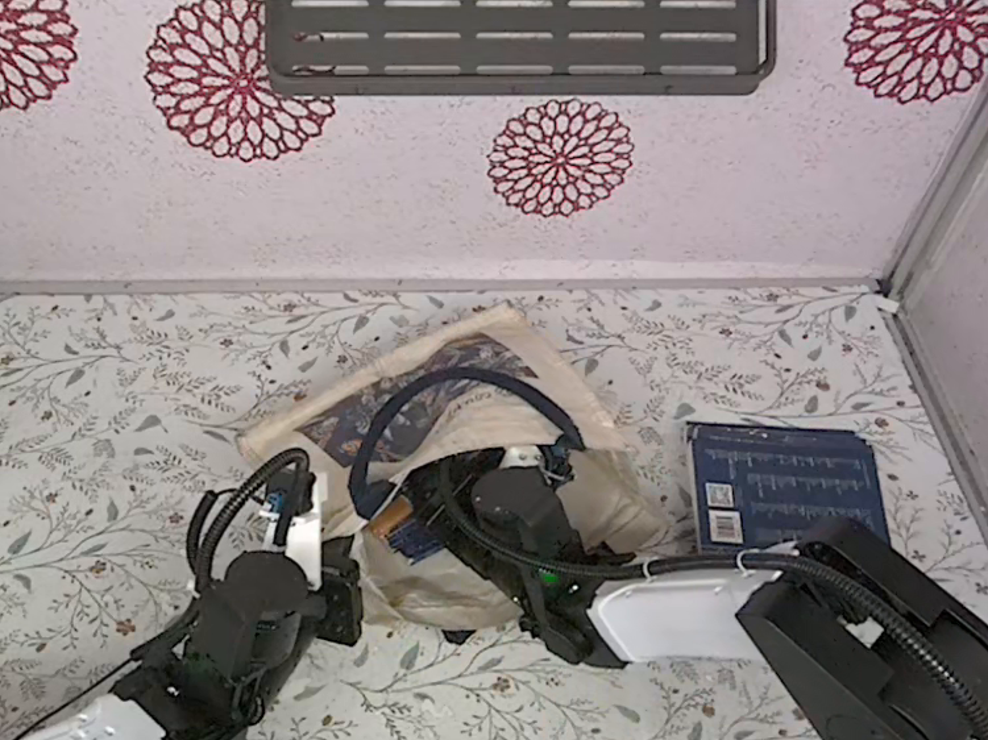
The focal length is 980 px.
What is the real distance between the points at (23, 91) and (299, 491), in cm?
61.9
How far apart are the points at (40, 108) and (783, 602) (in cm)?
91.3
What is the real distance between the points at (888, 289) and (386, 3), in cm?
75.4
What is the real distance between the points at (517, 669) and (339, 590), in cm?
25.8
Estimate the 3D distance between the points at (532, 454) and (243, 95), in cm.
51.8
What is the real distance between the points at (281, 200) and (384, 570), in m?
0.477
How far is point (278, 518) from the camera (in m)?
0.713
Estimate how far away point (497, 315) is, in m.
1.062
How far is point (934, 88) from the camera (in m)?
1.071
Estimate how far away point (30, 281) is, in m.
1.270
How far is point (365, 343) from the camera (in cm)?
119.1
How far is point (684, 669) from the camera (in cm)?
92.1
